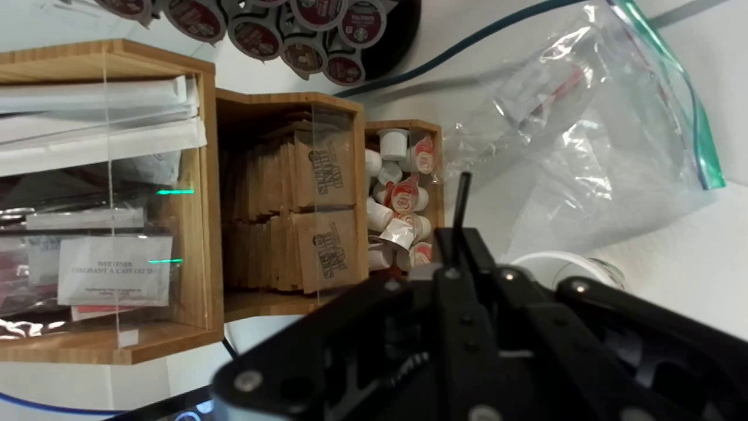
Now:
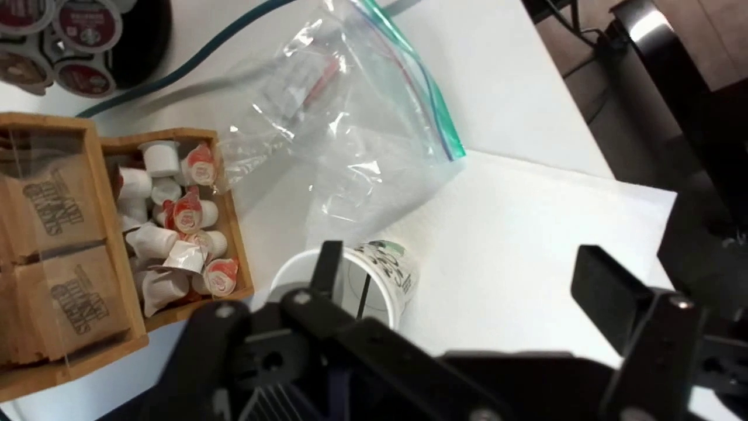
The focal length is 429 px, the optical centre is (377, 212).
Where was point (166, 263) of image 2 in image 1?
[382, 236]
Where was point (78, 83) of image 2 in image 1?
[338, 72]
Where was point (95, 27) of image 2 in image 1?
[366, 26]
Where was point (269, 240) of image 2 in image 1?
hidden
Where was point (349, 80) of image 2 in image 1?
[593, 91]
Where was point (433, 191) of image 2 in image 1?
[670, 219]
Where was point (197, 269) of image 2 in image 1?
[407, 247]
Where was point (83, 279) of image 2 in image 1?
[335, 234]
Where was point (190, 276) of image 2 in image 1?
[395, 251]
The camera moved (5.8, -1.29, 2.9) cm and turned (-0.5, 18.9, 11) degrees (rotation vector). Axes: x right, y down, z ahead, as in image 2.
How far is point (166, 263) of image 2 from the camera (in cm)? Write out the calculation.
Same point in image 1: (382, 236)
Lens distortion: small
Corrected for the turn = (382, 236) rotated by (0.5, -18.9, -11) degrees = (241, 246)
Disparity in x = 241 - 166 = 75 px
Pixels from centre = 241 - 377 = -136 px
Depth = (focal length * move right - pixels from centre * move ahead) / disparity = (429 * 5.8 - (-136) * 2.9) / 75 = (2488.2 - (-394.4)) / 75 = 2882.6 / 75 = 38.4 cm
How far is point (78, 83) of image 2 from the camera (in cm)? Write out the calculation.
Same point in image 1: (338, 72)
Lens distortion: small
Corrected for the turn = (338, 72) rotated by (0.5, -18.9, -11) degrees = (155, 79)
Disparity in x = 155 - 78 = 77 px
Pixels from centre = 155 - 377 = -222 px
Depth = (focal length * move right - pixels from centre * move ahead) / disparity = (429 * 5.8 - (-222) * 2.9) / 77 = (2488.2 - (-643.8)) / 77 = 3132 / 77 = 40.7 cm
